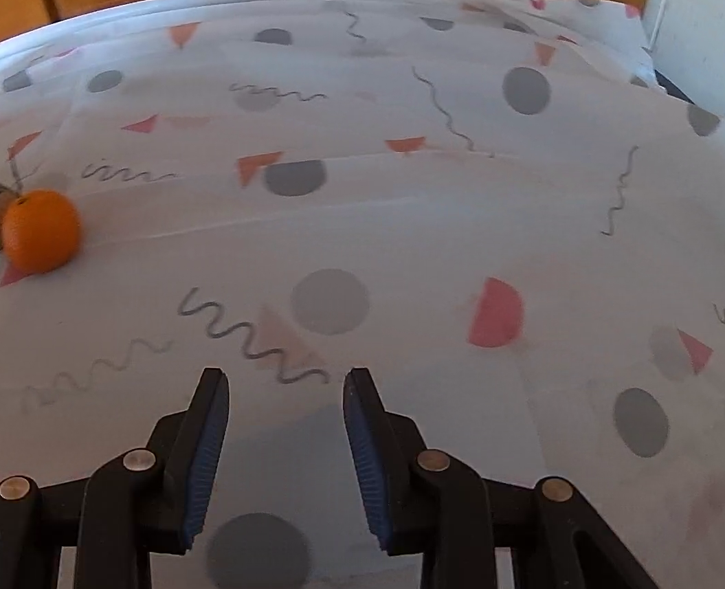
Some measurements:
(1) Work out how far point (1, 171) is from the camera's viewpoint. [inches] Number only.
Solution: 7.8
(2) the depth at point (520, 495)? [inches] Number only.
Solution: 3.1
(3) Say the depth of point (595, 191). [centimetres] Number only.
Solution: 21.4
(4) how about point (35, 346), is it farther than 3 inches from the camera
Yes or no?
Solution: yes
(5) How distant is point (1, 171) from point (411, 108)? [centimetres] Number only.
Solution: 28.1
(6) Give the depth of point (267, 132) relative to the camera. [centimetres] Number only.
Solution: 22.7
